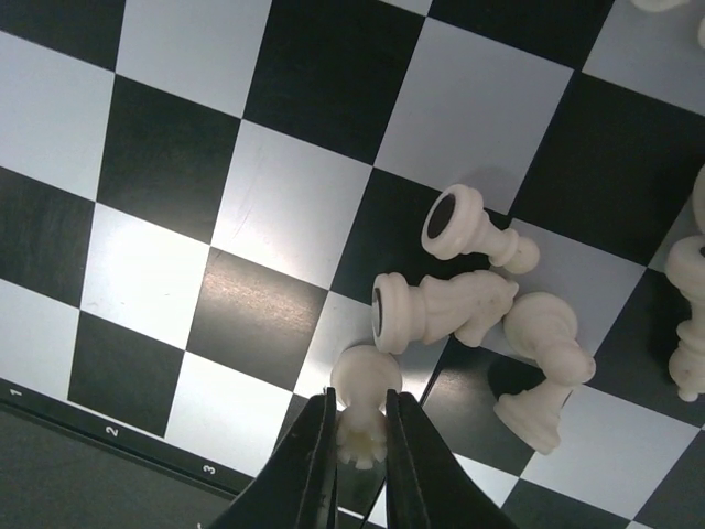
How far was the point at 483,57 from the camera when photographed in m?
0.087

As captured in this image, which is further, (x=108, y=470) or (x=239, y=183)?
(x=108, y=470)

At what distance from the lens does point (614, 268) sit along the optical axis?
95mm

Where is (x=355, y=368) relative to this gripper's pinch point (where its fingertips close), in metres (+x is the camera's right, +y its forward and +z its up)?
(-0.001, 0.005, 0.009)

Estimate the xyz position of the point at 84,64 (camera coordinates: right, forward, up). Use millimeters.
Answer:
(-61, 98, 46)

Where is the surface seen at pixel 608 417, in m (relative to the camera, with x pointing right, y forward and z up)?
(0.064, 0.105, -0.037)

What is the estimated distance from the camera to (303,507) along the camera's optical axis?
0.052m

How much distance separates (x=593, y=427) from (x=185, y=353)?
107 millimetres

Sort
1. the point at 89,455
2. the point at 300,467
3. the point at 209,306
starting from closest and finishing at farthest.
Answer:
1. the point at 300,467
2. the point at 209,306
3. the point at 89,455

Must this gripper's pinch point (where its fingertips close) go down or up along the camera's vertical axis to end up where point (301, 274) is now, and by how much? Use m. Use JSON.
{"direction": "up", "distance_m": 0.031}

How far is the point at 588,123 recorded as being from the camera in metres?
0.088

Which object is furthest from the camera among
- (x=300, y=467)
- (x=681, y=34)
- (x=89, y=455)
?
(x=89, y=455)

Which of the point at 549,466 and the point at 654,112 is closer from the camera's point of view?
the point at 654,112

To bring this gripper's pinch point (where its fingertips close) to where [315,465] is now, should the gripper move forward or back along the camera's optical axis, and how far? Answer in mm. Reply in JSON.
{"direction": "back", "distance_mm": 34}

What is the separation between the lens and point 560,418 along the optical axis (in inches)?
3.86

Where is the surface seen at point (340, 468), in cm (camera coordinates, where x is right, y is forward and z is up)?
(-0.2, 12.0, -5.7)

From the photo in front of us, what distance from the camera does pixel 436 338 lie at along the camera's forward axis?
0.094 m

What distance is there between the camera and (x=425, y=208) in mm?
97

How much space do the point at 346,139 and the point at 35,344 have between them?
0.351ft

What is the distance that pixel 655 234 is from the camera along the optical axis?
0.301ft

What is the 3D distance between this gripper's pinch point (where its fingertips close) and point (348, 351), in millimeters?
18

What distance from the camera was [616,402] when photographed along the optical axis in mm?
104

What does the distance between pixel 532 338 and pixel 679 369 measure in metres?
0.034

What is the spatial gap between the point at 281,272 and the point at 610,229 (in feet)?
0.247

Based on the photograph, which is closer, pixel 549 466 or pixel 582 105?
pixel 582 105

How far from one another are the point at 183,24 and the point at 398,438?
3.71 inches

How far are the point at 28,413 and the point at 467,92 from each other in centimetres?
15.4
